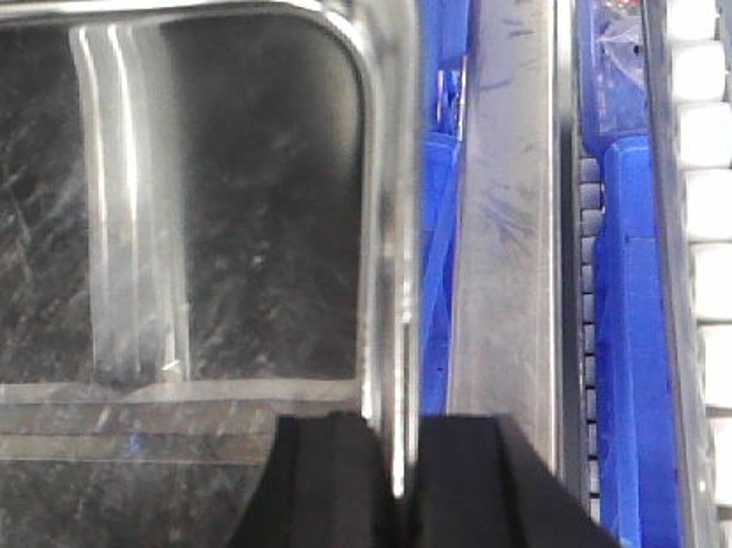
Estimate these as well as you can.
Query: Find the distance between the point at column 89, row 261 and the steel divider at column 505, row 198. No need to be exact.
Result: 6 in.
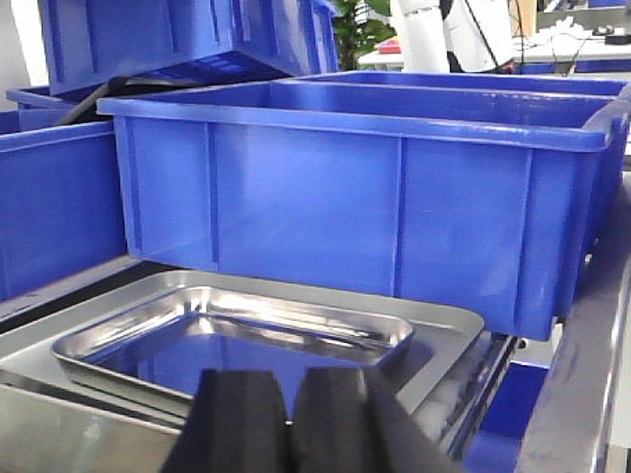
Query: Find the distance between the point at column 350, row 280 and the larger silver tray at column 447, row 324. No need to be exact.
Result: 4 in.
